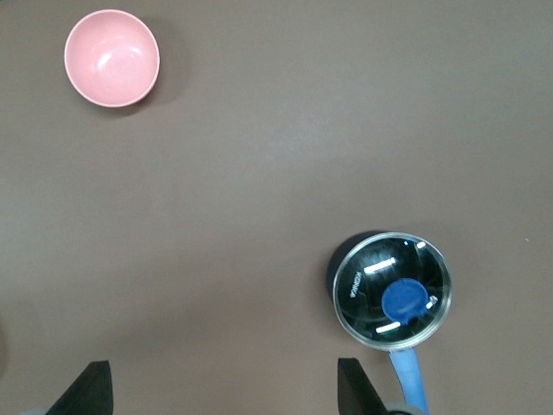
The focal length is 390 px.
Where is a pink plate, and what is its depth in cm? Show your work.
Position in the image: (112, 56)
Endpoints: (112, 10), (112, 106)
Apparent span = 106 - 10 = 96 px
Physical span ≈ 13.5 cm
Depth = focal length * physical span / apparent span = 390 * 13.5 / 96 = 54.8 cm
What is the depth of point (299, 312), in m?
0.639
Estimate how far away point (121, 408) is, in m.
0.653
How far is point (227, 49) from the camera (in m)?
0.591
